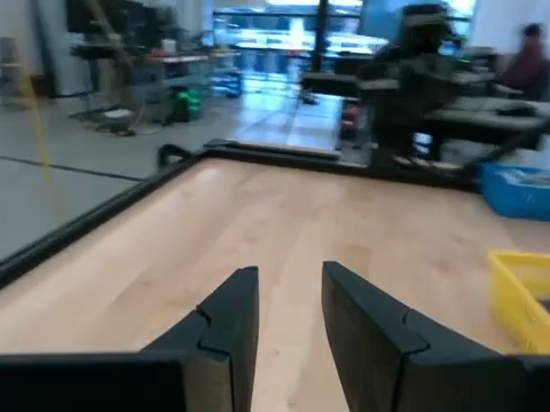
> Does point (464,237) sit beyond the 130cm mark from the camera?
no
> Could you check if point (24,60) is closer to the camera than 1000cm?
yes
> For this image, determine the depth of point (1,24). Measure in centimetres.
About 478.6cm.
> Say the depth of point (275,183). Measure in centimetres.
About 67.9cm.
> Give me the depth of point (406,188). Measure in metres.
It's roughly 0.696m from the lens.
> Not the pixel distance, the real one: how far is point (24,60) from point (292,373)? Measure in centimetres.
629.5cm
